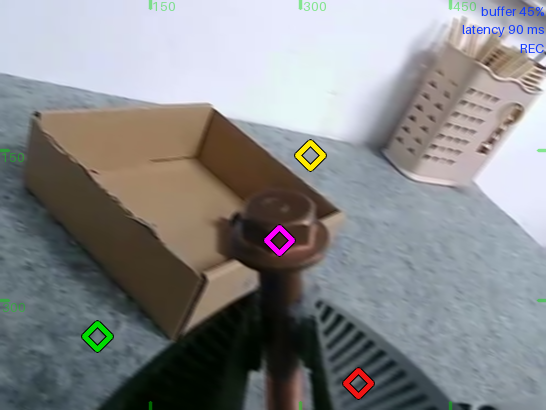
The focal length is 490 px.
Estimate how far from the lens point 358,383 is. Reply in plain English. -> The camera is separated from point 358,383 by 0.089 m.
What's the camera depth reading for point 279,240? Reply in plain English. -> Point 279,240 has a depth from the camera of 0.099 m.
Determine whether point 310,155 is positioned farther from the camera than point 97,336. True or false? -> True
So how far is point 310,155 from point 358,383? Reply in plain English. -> Point 358,383 lies at a distance from point 310,155 of about 0.475 m.
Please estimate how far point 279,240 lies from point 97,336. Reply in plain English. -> Straight-line distance, point 279,240 to point 97,336: 0.188 m.
